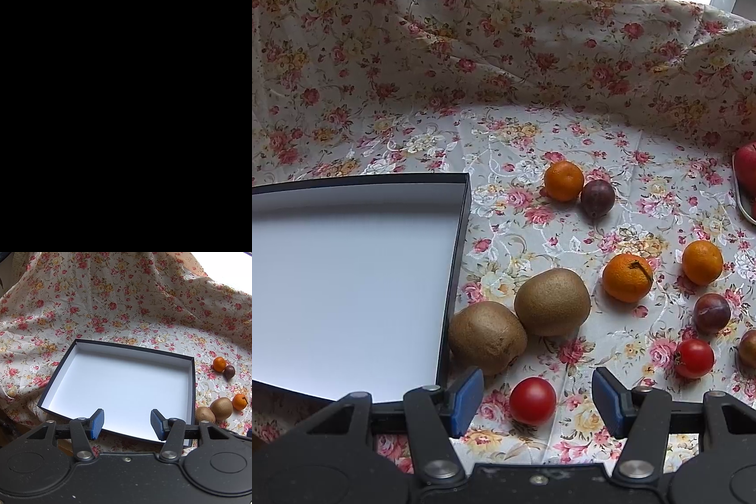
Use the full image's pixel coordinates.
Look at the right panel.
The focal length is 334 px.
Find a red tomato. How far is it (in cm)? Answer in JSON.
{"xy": [532, 399], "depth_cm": 21.7}
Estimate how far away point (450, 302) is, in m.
0.239
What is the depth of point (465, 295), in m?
0.273
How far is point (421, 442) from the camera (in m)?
0.064
